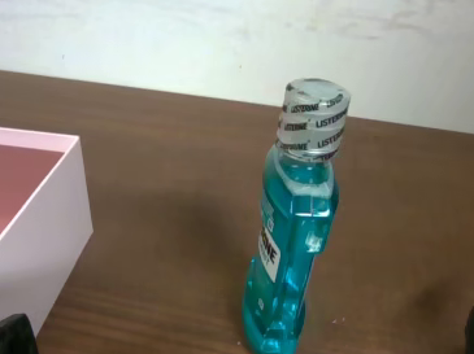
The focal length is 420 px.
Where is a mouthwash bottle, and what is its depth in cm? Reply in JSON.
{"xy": [300, 196], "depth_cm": 20.3}
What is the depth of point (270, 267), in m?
0.23
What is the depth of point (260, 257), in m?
0.24
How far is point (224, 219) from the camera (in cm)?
39.5
